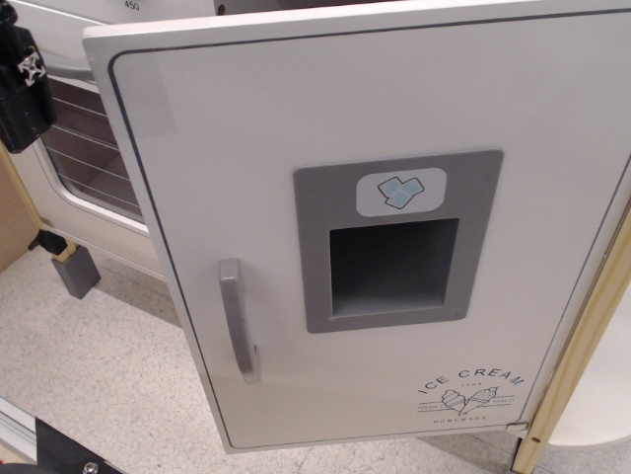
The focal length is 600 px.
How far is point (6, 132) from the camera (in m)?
0.256
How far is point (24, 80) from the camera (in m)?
0.234
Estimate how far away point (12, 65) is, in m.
0.230
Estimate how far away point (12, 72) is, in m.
0.234
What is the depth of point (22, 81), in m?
0.236
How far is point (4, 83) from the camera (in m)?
0.238
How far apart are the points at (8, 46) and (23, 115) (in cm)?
4.2
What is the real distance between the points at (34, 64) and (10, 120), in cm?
2.8
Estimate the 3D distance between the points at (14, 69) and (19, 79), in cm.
0.5
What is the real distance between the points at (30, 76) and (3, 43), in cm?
1.5
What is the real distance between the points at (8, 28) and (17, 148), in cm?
5.9
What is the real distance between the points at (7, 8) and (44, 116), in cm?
6.0
